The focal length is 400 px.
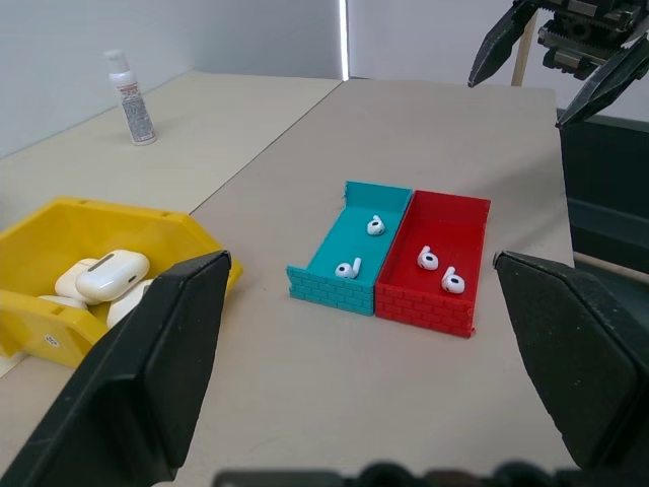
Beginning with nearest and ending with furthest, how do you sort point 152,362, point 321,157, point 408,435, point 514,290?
point 152,362
point 514,290
point 408,435
point 321,157

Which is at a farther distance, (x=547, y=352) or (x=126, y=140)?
(x=126, y=140)

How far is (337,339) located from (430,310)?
0.07 meters

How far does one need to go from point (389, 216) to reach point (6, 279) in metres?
0.34

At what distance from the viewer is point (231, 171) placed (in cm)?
53.4

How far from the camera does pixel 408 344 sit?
0.29 m

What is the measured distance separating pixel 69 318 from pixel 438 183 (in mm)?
385

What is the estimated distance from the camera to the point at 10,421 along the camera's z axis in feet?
0.85

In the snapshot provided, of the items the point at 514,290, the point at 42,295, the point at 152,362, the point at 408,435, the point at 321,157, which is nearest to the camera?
the point at 152,362

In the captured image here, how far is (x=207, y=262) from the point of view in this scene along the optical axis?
3.44 inches

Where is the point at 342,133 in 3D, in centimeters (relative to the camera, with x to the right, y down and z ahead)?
(2.4, -17.1, 61.4)

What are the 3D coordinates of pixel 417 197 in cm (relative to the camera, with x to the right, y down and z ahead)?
(9.1, -4.7, 39.9)

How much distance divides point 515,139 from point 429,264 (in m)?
0.31

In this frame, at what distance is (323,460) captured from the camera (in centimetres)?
22.8

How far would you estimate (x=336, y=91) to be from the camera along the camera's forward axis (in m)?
0.78

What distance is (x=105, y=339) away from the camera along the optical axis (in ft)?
0.21

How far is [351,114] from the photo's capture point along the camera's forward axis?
68.1 cm

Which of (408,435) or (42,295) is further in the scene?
(42,295)

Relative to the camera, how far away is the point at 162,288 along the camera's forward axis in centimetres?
7.4

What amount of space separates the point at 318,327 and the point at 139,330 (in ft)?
0.82

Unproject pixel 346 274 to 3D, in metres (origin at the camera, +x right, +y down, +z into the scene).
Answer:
(0.017, 0.025, 0.334)

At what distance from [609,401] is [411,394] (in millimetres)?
207

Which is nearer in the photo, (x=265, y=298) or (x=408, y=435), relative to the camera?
(x=408, y=435)
